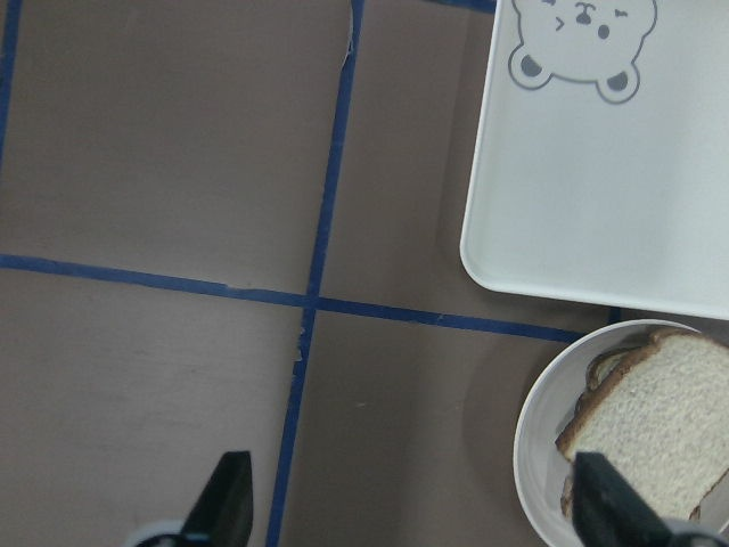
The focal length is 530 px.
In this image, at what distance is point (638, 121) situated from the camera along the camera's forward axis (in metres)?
0.360

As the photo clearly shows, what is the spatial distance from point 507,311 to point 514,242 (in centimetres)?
4.8

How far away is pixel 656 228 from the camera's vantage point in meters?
0.367

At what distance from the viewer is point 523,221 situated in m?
0.357

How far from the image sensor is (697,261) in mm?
372

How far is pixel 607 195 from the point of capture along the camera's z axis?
0.362m

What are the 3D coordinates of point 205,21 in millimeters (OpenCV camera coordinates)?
(-102, -157, 329)

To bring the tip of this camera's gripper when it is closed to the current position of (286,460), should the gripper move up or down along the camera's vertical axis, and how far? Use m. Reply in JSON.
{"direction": "down", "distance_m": 0.068}

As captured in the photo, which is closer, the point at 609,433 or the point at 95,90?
the point at 95,90

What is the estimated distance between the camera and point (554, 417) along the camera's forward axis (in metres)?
0.367

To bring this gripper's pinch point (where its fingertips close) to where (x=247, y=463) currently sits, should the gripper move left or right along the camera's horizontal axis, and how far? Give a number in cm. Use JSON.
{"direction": "left", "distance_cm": 4.4}

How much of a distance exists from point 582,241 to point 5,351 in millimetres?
384

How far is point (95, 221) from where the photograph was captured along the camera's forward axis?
332mm

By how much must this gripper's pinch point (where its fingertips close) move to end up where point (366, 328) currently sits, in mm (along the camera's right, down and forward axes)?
(-14, -21, 192)

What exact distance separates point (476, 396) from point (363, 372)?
0.263 feet

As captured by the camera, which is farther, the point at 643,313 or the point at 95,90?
the point at 643,313

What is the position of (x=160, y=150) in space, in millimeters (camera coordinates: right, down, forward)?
(-132, -77, 332)

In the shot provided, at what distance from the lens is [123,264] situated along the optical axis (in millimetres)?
335

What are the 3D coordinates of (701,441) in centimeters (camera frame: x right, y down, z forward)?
(22.2, 11.3, 35.2)

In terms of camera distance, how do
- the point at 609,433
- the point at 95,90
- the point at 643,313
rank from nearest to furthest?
the point at 95,90
the point at 609,433
the point at 643,313

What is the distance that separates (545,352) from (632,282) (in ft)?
0.258

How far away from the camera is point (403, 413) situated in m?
0.359

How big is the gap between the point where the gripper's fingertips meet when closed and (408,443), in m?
0.210

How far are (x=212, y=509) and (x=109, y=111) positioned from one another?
0.290 metres

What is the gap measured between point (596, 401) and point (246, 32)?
1.078 feet

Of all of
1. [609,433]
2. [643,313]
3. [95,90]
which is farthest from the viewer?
[643,313]
